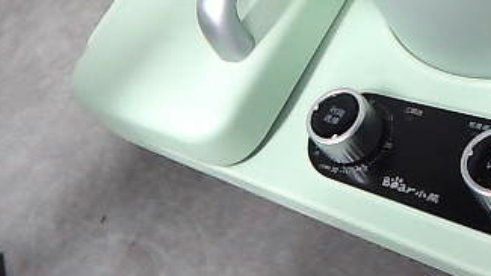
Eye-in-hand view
The horizontal direction the small knob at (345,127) must move in the image to reach the side handle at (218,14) is left.
The answer for where the side handle is vertically in the image relative to the small knob is up.
